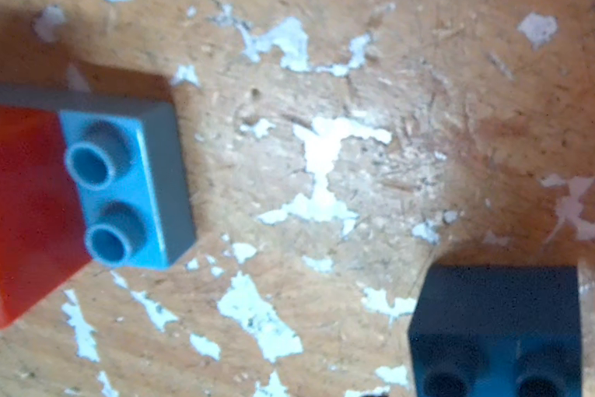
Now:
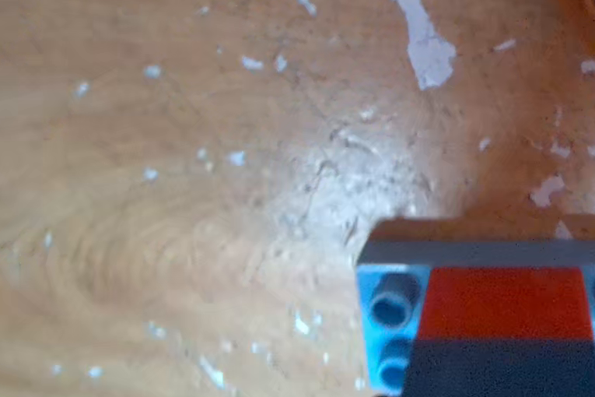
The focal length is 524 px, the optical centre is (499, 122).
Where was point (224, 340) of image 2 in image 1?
out of view
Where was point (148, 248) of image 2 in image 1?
out of view
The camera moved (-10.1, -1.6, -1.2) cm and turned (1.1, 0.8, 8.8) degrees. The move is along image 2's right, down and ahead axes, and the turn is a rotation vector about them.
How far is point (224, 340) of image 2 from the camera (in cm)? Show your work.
Match in image 1: out of view, so can't triangulate
Estimated depth ≈ 12.9 cm
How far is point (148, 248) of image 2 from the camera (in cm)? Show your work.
Match in image 1: out of view, so can't triangulate
Estimated depth ≈ 12.1 cm
